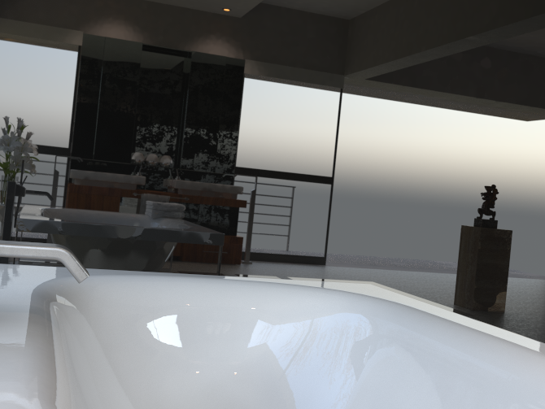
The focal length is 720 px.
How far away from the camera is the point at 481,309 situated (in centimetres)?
426

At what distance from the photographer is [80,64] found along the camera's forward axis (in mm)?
3513

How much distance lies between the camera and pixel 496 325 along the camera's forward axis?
14.1 ft

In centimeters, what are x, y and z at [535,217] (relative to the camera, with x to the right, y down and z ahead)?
(161, 8, 435)

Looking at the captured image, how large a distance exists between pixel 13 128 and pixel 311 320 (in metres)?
1.86

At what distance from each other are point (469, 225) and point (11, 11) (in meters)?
2.71

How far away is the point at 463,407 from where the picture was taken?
5.58 ft

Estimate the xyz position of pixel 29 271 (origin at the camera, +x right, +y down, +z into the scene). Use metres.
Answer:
(-0.73, 0.20, 2.21)

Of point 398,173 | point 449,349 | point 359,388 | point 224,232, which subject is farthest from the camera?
point 398,173

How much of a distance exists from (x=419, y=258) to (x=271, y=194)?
3.17ft

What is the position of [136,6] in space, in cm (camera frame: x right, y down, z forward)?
(-67, -98, 358)

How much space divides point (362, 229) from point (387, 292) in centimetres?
149

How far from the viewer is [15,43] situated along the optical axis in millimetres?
3422

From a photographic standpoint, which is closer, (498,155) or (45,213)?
(45,213)

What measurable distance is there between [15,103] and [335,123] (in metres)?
1.62

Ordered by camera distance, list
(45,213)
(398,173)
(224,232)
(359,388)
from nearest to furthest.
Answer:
(359,388) < (45,213) < (224,232) < (398,173)

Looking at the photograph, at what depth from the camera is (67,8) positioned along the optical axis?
3.48 meters

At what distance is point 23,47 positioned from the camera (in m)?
3.43

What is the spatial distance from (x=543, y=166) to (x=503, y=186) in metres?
0.31

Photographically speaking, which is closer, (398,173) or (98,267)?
(98,267)

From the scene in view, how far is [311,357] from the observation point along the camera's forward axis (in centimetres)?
232

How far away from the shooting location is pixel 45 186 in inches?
137
